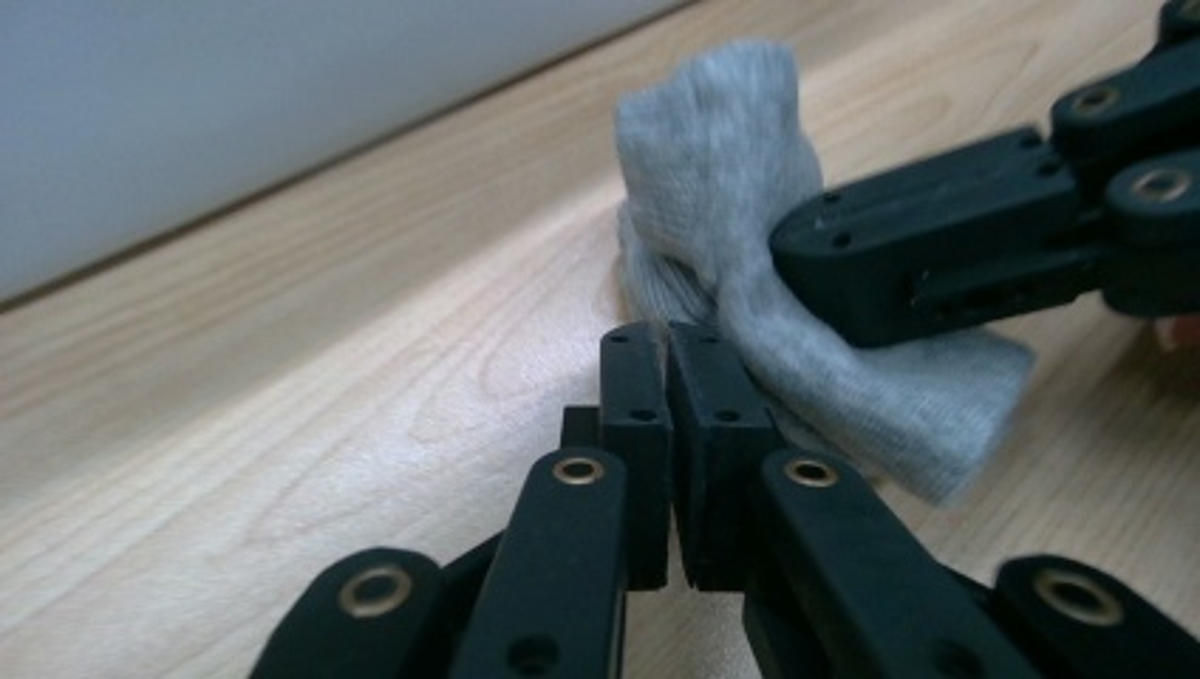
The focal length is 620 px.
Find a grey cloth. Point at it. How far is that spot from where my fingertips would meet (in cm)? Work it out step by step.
Where the fingertips would meet: at (652, 380), depth ≈ 11.4 cm
Grey cloth: at (907, 403), depth ≈ 8.4 cm
Ahead = object depth − fingertip depth = 8.4 − 11.4 = -3.0 cm
Right of the fingertips ≈ 3.3 cm
Down from the fingertips ≈ 0.1 cm
Straight-line distance = √(ahead² + right² + down²) = √((-3.0)² + 3.3² + 0.1²) = 4.5 cm
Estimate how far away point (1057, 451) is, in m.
0.12
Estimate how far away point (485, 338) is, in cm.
12.6
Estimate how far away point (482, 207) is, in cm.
14.5
